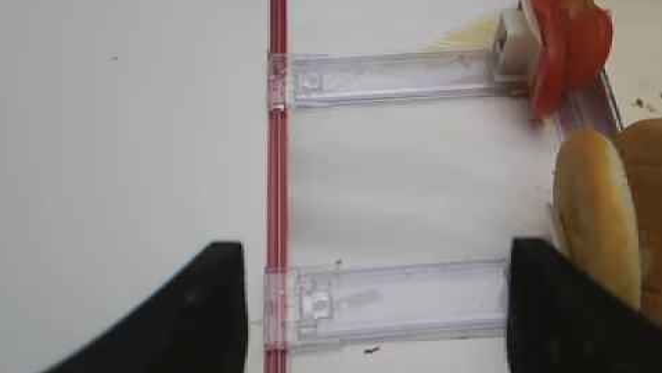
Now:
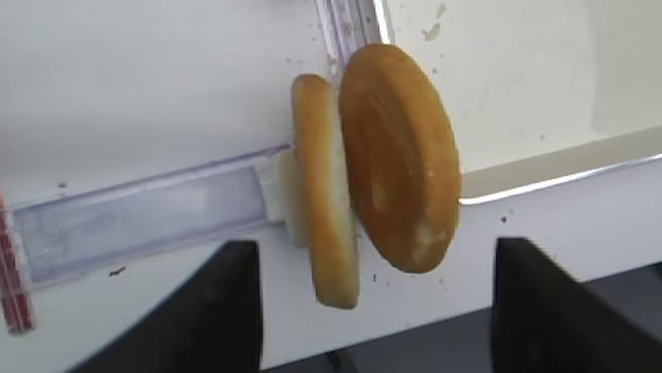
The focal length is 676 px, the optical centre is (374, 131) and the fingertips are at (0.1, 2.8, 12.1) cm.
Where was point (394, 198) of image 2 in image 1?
out of view
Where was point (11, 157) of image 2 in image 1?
[308, 233]
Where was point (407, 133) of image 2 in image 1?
out of view
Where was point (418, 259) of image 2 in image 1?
out of view
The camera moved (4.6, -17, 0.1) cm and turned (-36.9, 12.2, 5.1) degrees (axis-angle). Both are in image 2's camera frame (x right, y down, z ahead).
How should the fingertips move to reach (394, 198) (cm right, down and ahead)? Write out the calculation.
In image 1: out of view, so can't triangulate
Estimated depth ~ 26.4 cm
Right of the camera = (x - centre x) * depth / focal length = (394 - 374) * 26.4 / 676 = 0.8 cm
Down from the camera = (y - centre y) * depth / focal length = (198 - 131) * 26.4 / 676 = 2.6 cm
From the fingertips = (right, down, depth) - fingertips = (0.8, 2.6, 26.4) - (0.1, 2.8, 12.1) = (0.7, -0.2, 14.3) cm
If I closed now, would that point be between the fingertips? no
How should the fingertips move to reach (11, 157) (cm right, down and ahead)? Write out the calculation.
In image 1: (308, 233)
Lens distortion: small
Corrected for the turn = (308, 233) rotated by (36.9, -12.2, -5.1) degrees = (123, -226)
Parallax in y = -226 - 157 = -383 px
Pixels from centre = -226 - 131 = -357 px
Depth = (focal length * move down - pixels from centre * move ahead) / parallax = (676 * (-17) - (-357) * 0.1) / (-383) = (-11492 - (-35.7)) / (-383) = -11456.3 / (-383) = 29.9 cm
Right of the camera ~ -15.8 cm
Down from the camera ~ 1.1 cm
From the fingertips = (right, down, depth) - fingertips = (-15.8, 1.1, 29.9) - (0.1, 2.8, 12.1) = (-15.9, -1.7, 17.8) cm
If I closed now, would that point be between the fingertips? no
